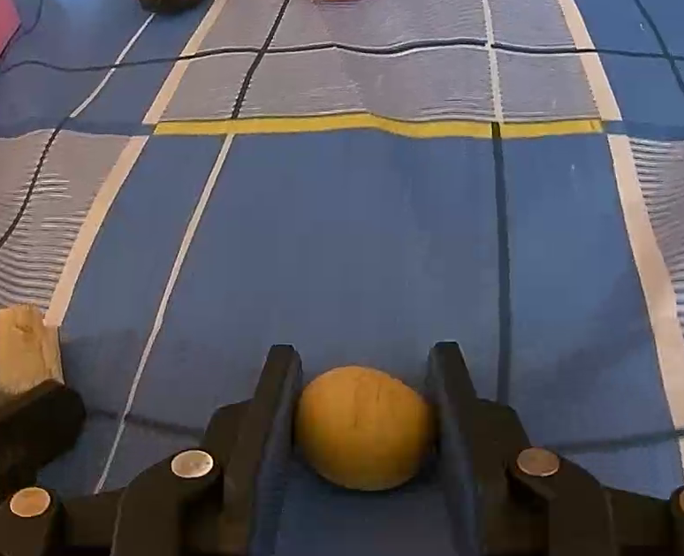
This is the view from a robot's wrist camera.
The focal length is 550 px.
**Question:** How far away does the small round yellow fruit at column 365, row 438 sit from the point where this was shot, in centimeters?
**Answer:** 10.1 centimeters

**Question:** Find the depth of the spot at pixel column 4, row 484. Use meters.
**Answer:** 0.096 meters

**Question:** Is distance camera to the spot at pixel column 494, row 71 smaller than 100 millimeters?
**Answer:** no

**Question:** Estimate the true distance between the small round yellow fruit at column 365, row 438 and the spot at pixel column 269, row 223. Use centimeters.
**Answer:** 7.8 centimeters

